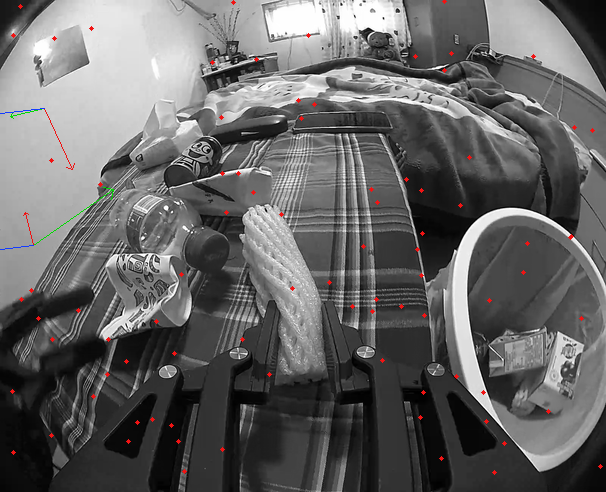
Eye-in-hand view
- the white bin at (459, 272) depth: 129mm.
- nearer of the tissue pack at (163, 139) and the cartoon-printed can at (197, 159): The cartoon-printed can.
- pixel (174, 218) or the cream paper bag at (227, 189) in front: Pixel (174, 218).
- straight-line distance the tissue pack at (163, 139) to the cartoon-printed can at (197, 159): 190mm.
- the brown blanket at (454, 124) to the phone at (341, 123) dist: 373mm.
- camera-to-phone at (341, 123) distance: 324mm.
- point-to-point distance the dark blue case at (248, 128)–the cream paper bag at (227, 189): 220mm.
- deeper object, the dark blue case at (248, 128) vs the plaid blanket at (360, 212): The dark blue case.
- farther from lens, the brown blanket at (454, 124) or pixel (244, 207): The brown blanket at (454, 124).
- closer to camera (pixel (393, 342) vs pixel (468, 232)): Pixel (393, 342).
